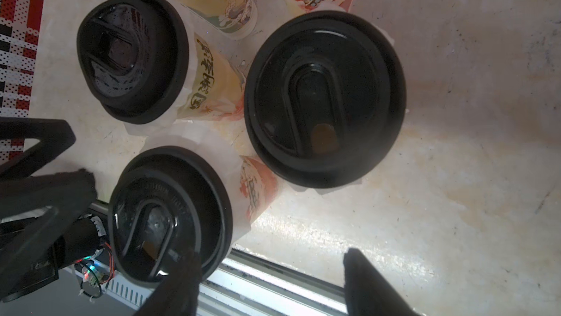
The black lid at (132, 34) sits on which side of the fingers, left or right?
left
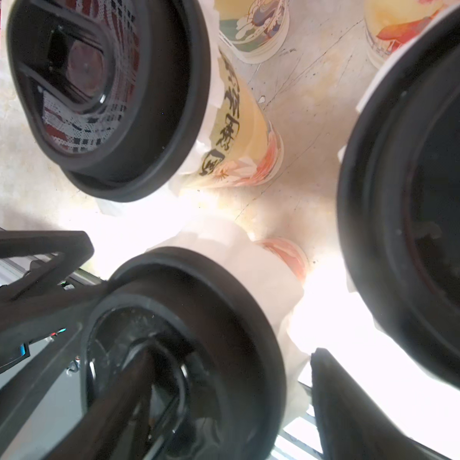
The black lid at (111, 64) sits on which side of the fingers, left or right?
left
